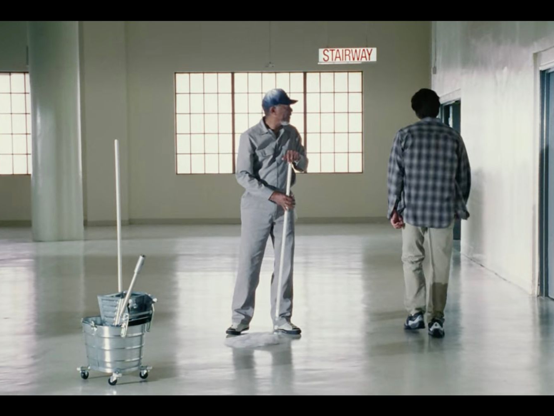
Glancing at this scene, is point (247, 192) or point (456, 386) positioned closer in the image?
point (456, 386)

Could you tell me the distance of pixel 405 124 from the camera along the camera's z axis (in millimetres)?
16085

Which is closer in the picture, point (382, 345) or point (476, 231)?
point (382, 345)

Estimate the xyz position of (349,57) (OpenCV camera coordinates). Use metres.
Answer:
(1.06, -2.21, 13.70)

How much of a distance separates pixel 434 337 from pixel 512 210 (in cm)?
283

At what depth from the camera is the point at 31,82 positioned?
13.1 meters

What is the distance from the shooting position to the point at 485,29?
9.48 meters

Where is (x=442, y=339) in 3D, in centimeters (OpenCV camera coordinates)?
(104, 83, 587)

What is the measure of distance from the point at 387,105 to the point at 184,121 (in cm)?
355

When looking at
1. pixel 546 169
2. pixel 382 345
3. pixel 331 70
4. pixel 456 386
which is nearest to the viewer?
pixel 456 386

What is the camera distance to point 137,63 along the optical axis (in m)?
16.1

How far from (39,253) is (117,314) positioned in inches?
284

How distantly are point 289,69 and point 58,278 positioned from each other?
796 cm

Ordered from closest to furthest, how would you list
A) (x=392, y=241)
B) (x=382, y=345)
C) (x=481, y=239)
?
(x=382, y=345)
(x=481, y=239)
(x=392, y=241)

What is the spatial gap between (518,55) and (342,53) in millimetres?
5820

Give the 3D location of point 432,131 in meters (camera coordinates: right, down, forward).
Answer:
(0.99, -0.48, 5.90)

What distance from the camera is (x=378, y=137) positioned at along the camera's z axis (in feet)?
53.4

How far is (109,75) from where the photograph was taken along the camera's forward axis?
52.4 feet

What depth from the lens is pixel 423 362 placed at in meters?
5.21

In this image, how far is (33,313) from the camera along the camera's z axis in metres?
7.12

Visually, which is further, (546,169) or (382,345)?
(546,169)

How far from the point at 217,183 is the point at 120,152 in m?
1.75

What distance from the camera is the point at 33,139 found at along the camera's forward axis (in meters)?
13.2
